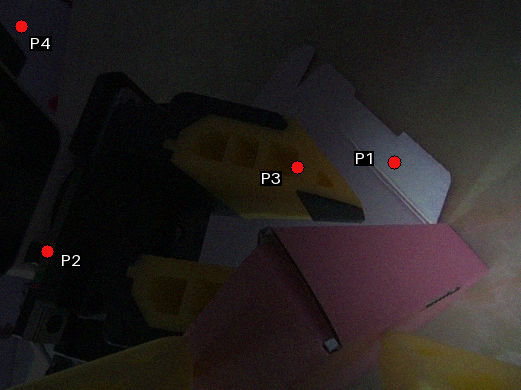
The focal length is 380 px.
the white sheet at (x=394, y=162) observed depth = 7.9 inches
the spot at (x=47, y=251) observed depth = 4.8 inches
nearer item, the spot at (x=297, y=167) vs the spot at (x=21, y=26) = the spot at (x=297, y=167)
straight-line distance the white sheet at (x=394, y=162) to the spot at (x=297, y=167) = 3.9 inches
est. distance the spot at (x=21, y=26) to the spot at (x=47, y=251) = 25.1 inches
